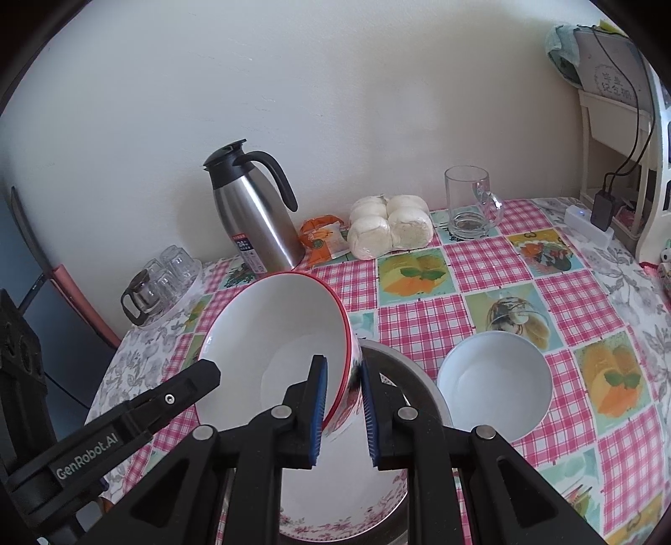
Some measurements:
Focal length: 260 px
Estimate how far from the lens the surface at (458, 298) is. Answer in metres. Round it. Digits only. 0.34
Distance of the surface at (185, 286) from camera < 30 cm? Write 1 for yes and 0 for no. 0
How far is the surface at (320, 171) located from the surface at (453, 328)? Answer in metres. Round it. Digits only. 0.42
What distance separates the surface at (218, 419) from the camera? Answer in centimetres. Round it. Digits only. 13
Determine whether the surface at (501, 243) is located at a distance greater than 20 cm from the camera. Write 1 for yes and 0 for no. 1
